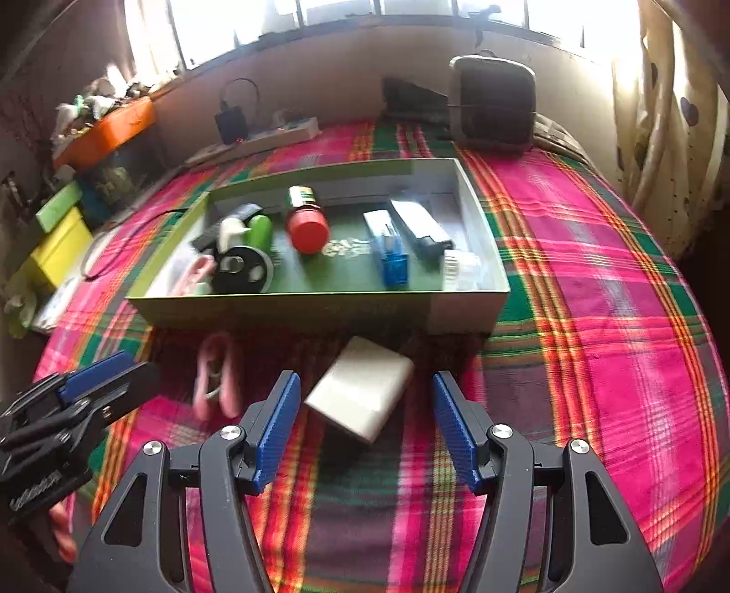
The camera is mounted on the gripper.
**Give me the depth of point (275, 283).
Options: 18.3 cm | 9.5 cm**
18.3 cm

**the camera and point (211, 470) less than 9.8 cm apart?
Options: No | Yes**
Yes

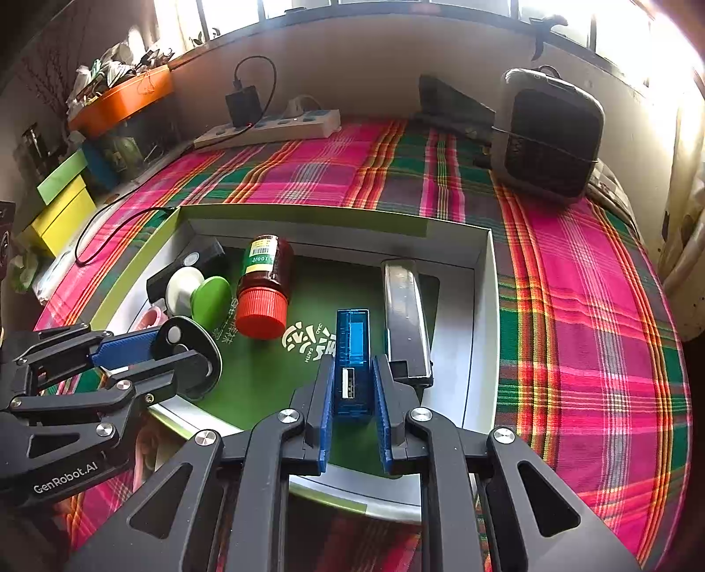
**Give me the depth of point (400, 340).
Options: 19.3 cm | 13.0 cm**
13.0 cm

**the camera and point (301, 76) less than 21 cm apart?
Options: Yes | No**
No

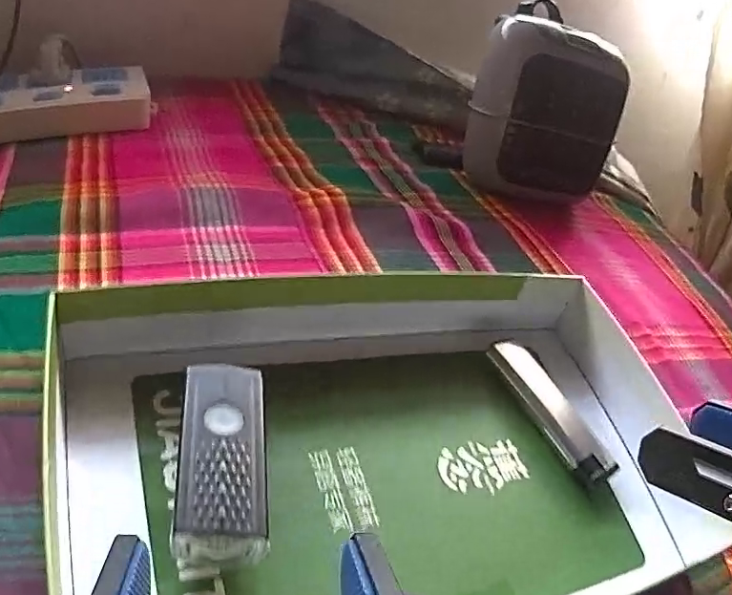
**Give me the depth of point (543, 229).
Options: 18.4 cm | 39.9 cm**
39.9 cm

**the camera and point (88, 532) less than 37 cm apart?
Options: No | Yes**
Yes

